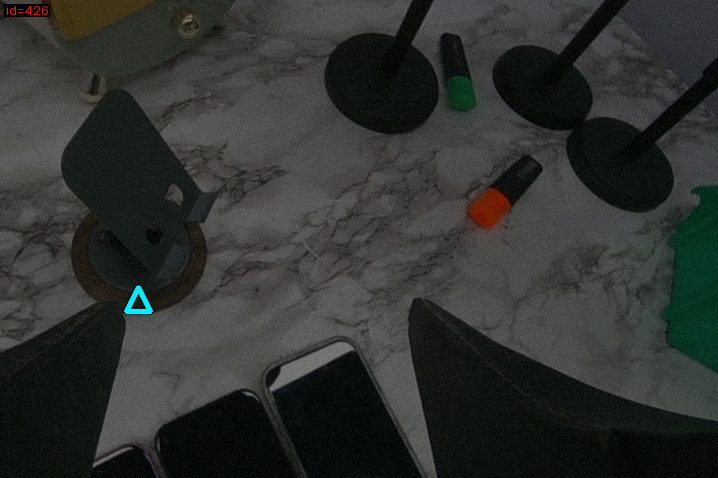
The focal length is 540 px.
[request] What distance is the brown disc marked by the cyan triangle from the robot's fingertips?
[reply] 23.7cm
